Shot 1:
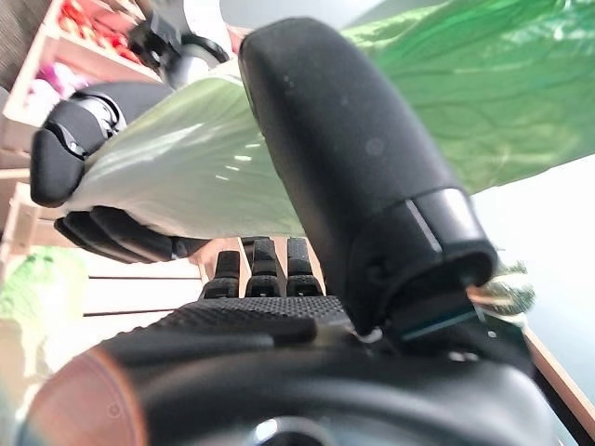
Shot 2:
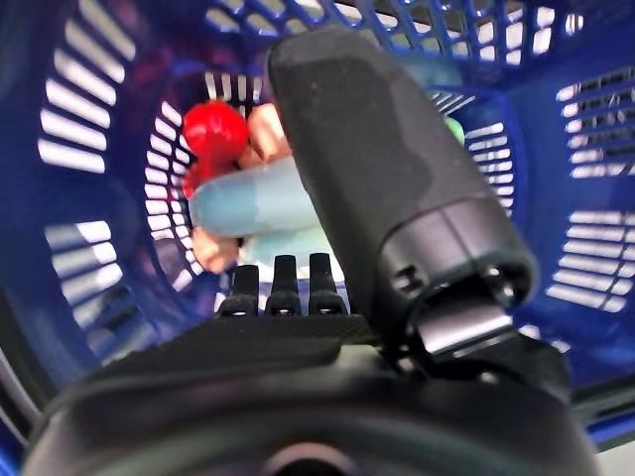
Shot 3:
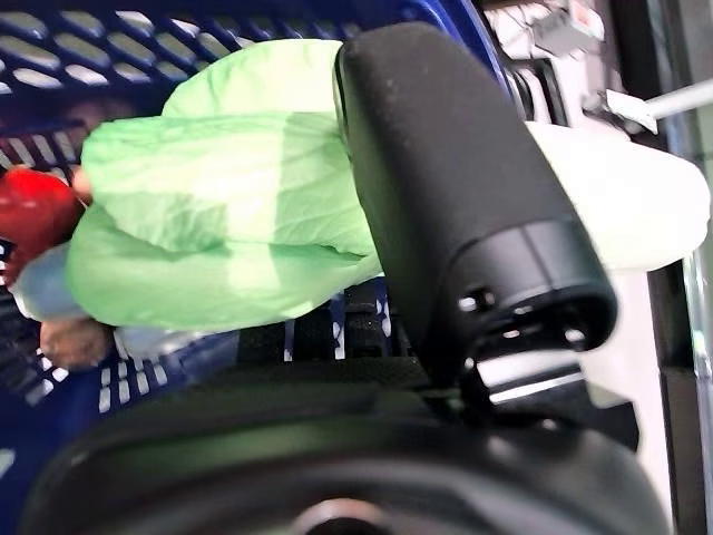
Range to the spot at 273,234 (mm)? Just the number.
127
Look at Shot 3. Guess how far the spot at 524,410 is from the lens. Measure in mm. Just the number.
54
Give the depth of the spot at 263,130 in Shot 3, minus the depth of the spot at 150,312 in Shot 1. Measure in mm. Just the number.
-403
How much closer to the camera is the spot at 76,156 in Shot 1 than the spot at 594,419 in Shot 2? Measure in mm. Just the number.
24
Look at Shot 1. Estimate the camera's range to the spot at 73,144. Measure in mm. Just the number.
155
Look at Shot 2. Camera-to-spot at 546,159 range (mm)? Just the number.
306
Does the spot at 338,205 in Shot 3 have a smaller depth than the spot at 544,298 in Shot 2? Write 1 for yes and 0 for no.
1
